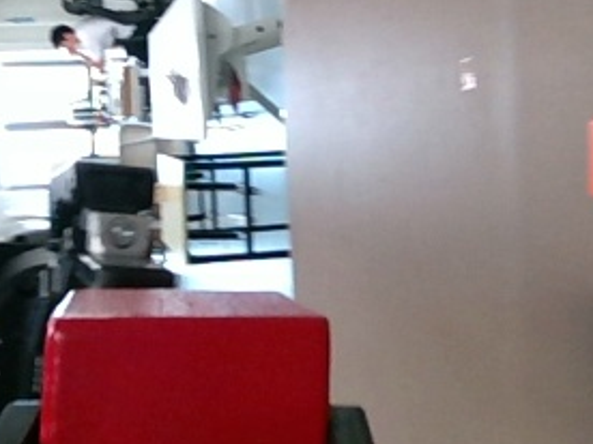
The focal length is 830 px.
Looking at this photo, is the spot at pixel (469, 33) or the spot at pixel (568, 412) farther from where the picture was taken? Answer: The spot at pixel (469, 33).
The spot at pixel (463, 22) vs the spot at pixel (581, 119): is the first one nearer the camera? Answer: No.
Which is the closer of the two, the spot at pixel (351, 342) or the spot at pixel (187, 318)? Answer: The spot at pixel (187, 318).
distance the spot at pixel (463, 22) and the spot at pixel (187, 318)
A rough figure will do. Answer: 679 mm.
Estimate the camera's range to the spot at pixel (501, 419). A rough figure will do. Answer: 758 mm.
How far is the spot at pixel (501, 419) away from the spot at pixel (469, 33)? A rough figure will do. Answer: 346 mm.
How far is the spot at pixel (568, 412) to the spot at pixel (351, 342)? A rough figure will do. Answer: 526 mm.
